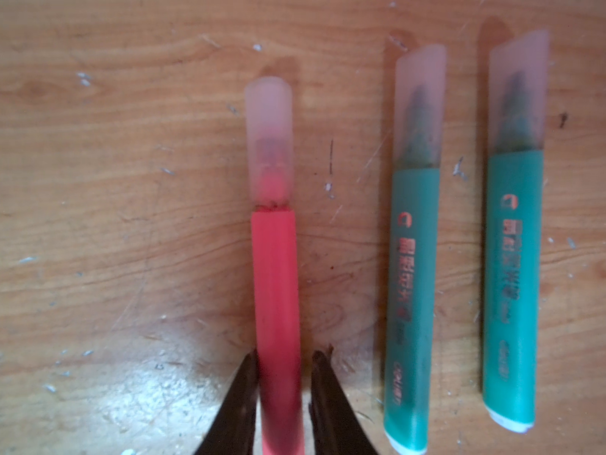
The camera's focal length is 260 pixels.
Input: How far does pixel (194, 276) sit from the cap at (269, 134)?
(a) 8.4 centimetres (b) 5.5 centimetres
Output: (b)
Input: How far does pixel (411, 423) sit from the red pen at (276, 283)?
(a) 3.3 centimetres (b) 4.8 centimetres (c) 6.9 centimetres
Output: (c)
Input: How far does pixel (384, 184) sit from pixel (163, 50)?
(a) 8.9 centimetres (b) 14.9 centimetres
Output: (a)
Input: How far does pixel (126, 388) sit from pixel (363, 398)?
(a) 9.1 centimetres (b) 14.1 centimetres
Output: (a)
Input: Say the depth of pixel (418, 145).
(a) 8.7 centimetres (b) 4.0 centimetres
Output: (a)
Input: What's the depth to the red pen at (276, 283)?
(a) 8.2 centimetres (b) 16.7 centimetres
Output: (a)
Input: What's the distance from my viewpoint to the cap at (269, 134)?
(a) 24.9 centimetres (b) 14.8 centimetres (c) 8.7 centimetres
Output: (c)
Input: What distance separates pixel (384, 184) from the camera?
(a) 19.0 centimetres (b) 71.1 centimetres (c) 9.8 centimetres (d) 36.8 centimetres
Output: (c)
